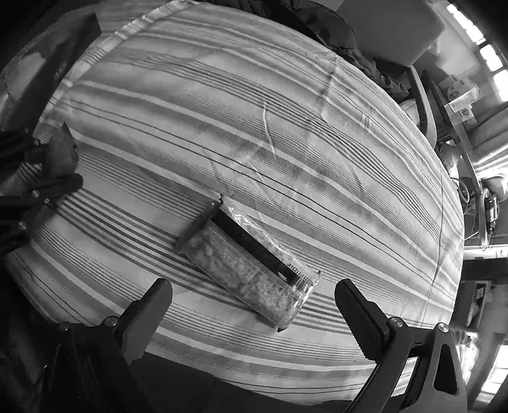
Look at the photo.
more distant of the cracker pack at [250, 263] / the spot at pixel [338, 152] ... The spot at pixel [338, 152].
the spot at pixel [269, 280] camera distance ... 13.1cm.
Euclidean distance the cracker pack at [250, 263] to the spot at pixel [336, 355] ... 14.8cm.
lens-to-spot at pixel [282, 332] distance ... 14.9cm.
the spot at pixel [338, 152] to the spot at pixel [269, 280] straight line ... 15.5cm.
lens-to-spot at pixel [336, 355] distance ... 15.9cm.
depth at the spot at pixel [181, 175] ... 14.5cm.
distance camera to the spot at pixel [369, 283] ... 18.1cm.
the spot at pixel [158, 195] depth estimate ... 13.8cm.
